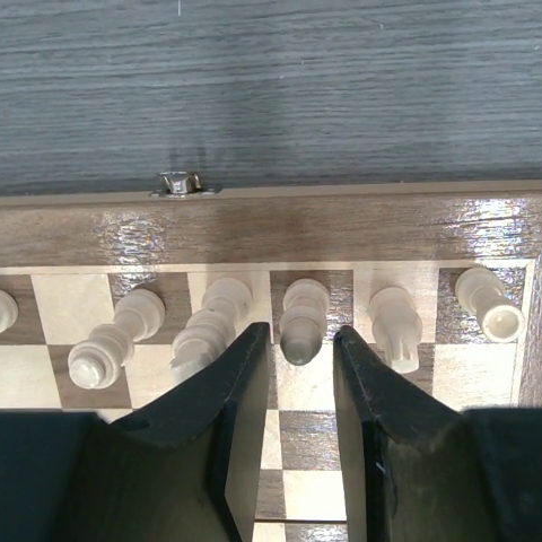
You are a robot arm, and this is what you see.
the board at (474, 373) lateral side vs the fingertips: right
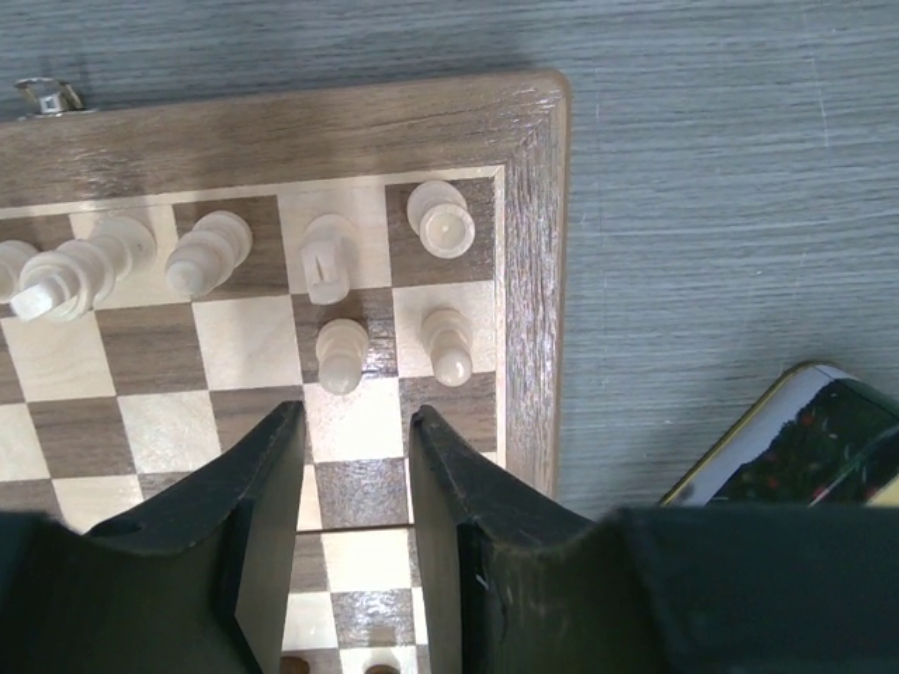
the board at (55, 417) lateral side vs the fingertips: left
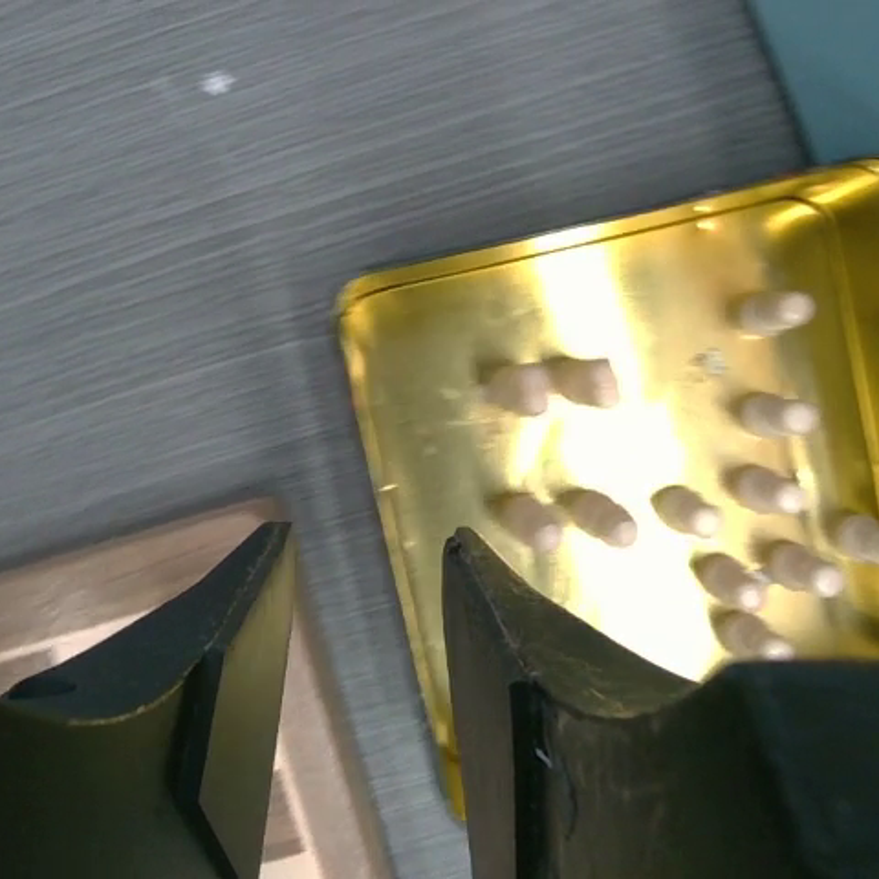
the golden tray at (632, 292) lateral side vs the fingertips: right
